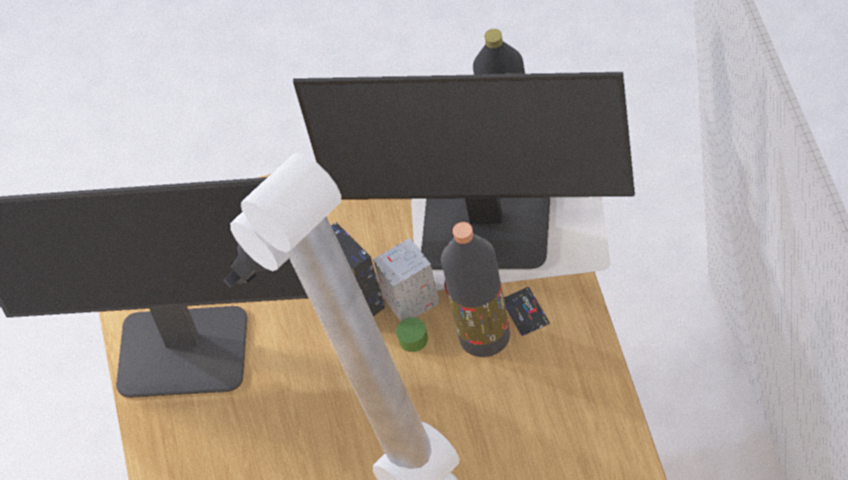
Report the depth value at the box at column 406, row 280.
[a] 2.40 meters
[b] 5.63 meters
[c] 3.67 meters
[c] 3.67 meters
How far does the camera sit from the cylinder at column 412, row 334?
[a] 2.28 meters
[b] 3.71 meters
[b] 3.71 meters
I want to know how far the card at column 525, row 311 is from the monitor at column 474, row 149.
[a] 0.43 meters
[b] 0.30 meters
[b] 0.30 meters
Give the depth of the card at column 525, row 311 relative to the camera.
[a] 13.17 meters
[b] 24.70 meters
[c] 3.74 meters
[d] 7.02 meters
[c] 3.74 meters
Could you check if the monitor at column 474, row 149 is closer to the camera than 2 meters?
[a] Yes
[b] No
[b] No
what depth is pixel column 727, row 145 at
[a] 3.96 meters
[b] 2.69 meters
[a] 3.96 meters
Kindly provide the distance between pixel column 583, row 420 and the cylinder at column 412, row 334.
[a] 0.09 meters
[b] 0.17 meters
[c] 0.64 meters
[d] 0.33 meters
[d] 0.33 meters
